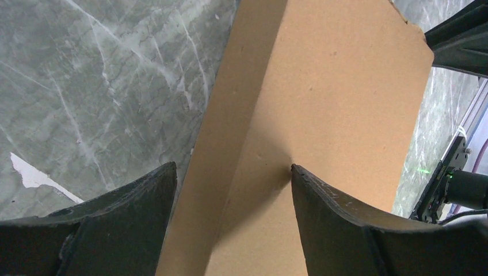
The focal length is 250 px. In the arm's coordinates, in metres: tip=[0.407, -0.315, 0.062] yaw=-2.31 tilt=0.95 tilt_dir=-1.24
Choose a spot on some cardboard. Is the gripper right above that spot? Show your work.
Cardboard: at (317, 93)
Going straight down, the gripper lands at: (233, 168)
Gap right in the picture ≈ 0.048 m
Gap up in the picture ≈ 0.047 m
Picture right, in the arm's axes = (cos(yaw), sin(yaw)) = (cos(-2.31), sin(-2.31)) = (-0.674, -0.739)
Picture up, in the arm's axes = (-sin(yaw), cos(yaw)) = (0.739, -0.674)
Move = gap right × picture right + gap up × picture up = 0.048 × (-0.674, -0.739) + 0.047 × (0.739, -0.674) = (0.002, -0.067) m
New position = tip + move = (0.407, -0.315) + (0.002, -0.067) = (0.409, -0.382) m
Distance to move = √(0.002² + (-0.067)²) = 0.067 m
Lined up (within 0.02 m)? 0.067 ≥ 0.02, so no
